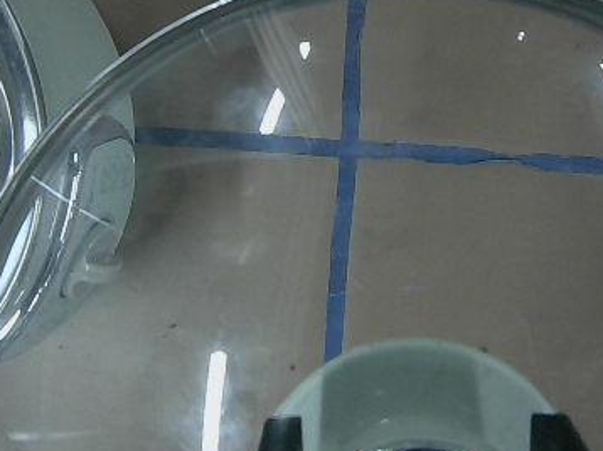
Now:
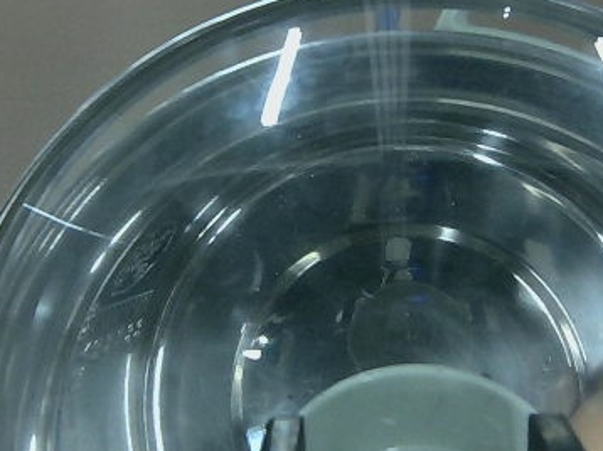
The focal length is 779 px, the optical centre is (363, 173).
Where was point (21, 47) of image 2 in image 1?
out of view
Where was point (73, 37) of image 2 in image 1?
out of view
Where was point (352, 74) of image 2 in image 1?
out of view
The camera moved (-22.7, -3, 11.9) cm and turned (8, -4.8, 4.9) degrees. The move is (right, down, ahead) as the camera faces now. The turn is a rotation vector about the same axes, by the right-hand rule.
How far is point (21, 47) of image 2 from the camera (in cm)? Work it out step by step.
In image 1: out of view, so can't triangulate
Depth ≈ 35.1 cm
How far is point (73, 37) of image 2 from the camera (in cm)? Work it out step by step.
In image 1: out of view, so can't triangulate
Depth ≈ 34.9 cm
